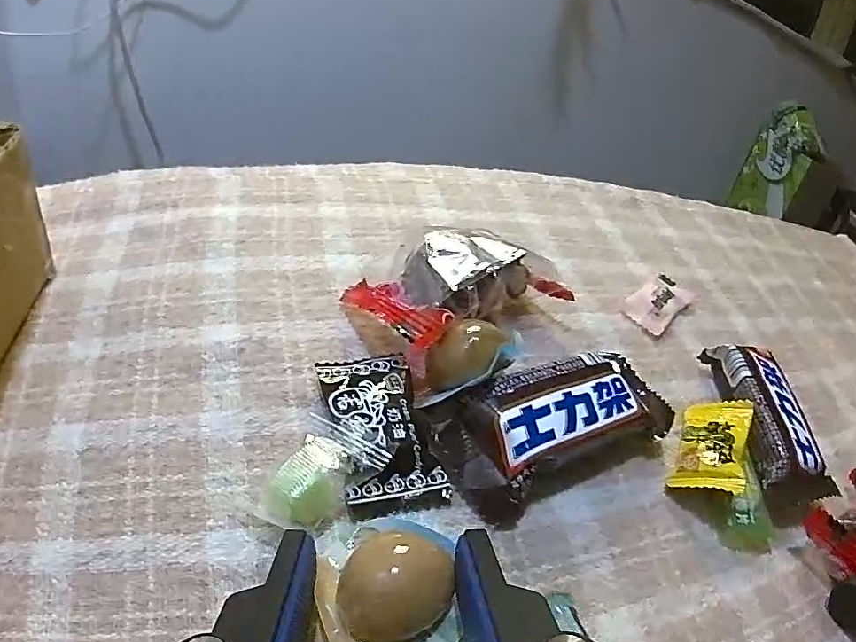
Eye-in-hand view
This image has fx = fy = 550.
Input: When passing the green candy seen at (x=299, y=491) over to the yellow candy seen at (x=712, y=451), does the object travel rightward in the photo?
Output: yes
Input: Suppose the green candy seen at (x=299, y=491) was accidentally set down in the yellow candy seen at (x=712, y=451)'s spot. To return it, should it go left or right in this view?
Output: left
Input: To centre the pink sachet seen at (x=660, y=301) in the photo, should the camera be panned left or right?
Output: right
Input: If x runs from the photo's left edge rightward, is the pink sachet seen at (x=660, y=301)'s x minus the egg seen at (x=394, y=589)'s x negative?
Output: no
